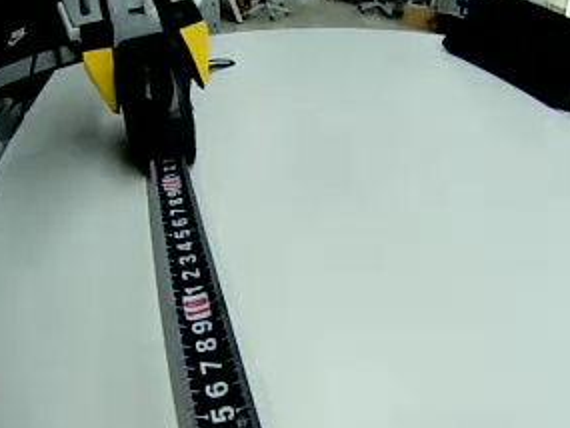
What distance is point (x=433, y=291) from the camera at, in inches? Digits only. Answer: 7.6
Estimate the distance between the camera and point (x=89, y=189). [inches] Digits only. Answer: 10.4
Which one is deeper in the image, point (x=89, y=419) or point (x=111, y=223)? Answer: point (x=111, y=223)
Depth to point (x=165, y=305), please. [inches] Digits only. Answer: 6.9
Compute the depth of point (x=285, y=255) in camera coordinates. [inches] Digits only. Answer: 8.3
What's the depth to point (x=485, y=279), in inches? Digits only. Answer: 8.0
Not the pixel distance, the real one: how far is point (x=111, y=223) from point (x=485, y=279), in inches? Digits only. Answer: 8.2
